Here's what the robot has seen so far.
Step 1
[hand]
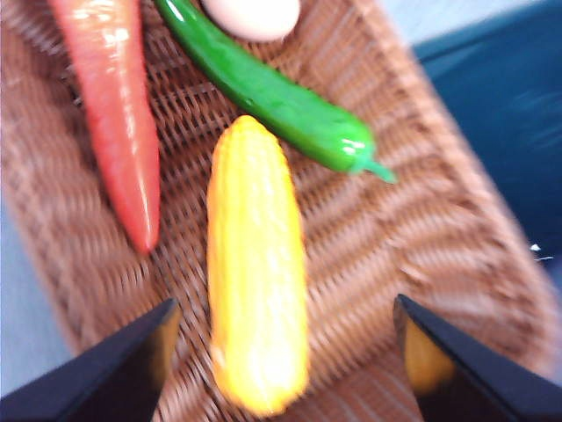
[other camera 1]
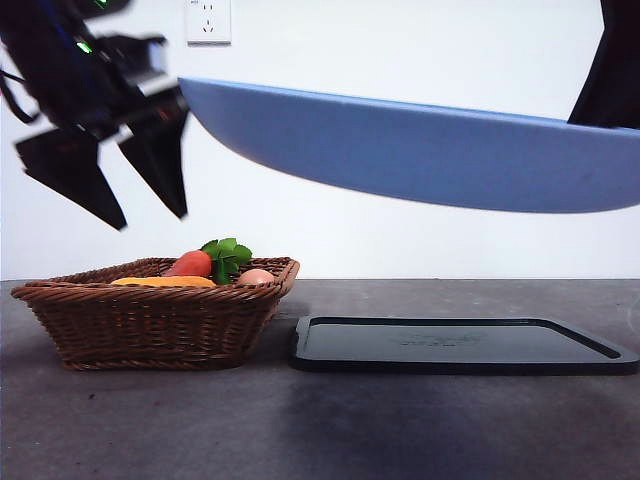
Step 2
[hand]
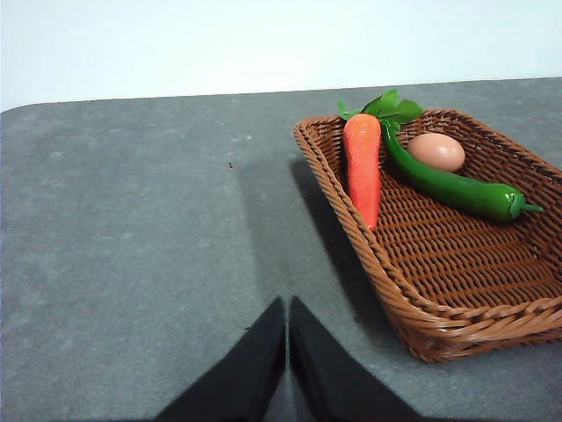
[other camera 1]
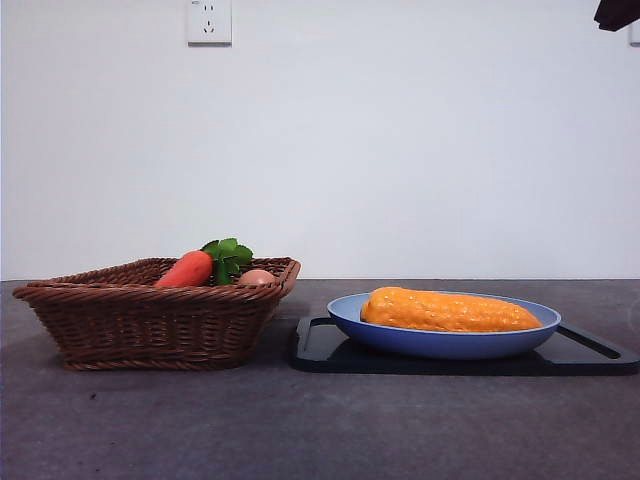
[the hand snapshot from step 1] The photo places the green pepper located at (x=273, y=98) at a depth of 23 cm.
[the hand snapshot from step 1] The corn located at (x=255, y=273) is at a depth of 18 cm.
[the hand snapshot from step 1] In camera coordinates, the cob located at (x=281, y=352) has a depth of 17 cm.
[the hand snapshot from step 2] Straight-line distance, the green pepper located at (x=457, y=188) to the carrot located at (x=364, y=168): 8 cm.
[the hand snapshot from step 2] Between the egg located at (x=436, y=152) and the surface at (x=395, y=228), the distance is 11 cm.
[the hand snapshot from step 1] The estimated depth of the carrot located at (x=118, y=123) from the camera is 20 cm.
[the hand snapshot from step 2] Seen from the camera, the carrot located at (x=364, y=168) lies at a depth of 36 cm.
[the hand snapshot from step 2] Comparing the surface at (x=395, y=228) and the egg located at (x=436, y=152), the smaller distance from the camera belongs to the surface at (x=395, y=228).
